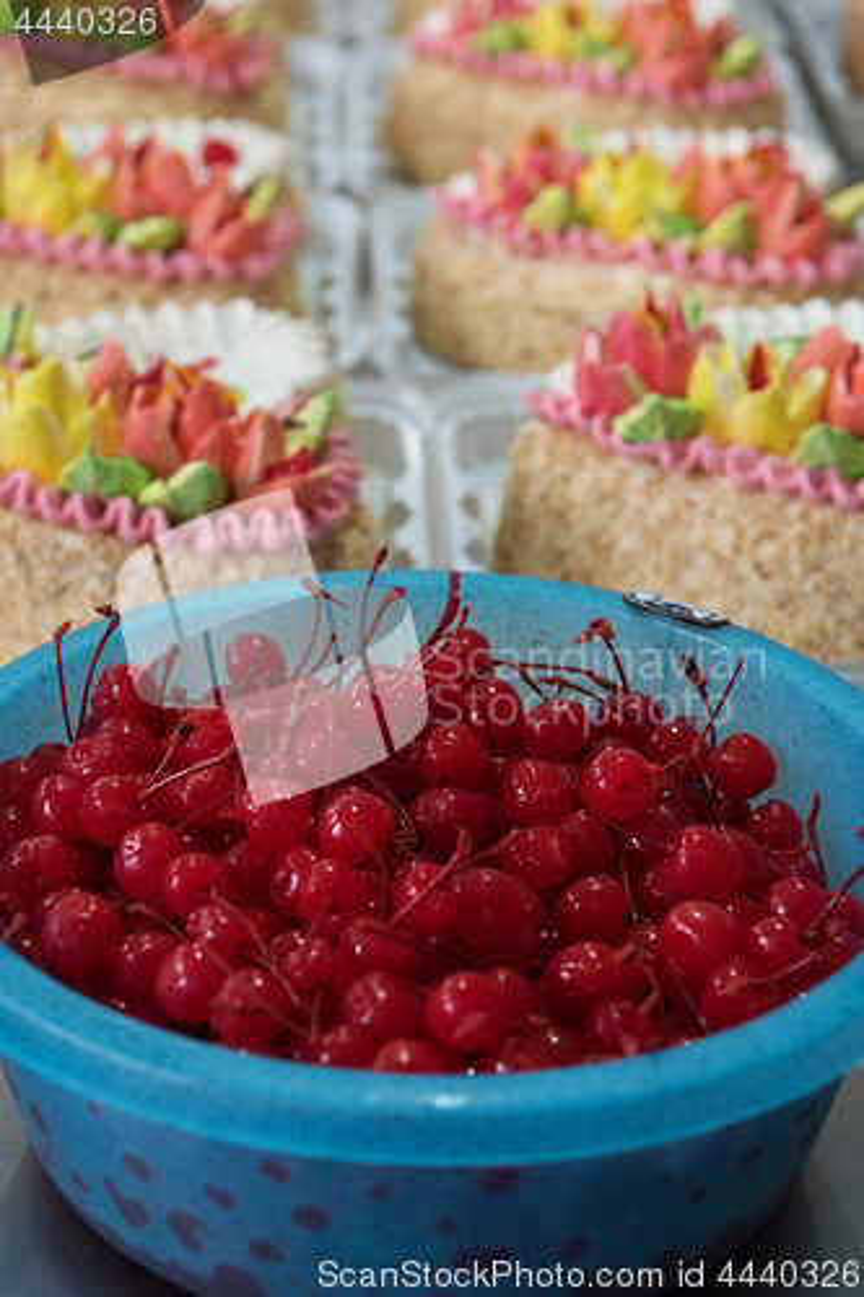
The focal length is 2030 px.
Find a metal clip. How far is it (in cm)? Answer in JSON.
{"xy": [675, 610], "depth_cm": 52.2}
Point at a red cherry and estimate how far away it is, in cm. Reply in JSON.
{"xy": [590, 979], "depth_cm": 42.8}
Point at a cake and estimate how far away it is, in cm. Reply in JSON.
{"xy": [626, 237], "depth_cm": 86.7}
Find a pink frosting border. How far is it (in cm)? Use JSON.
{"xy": [587, 73], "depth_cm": 107.2}
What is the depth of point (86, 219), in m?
0.83
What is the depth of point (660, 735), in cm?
48.6
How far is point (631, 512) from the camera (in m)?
0.68
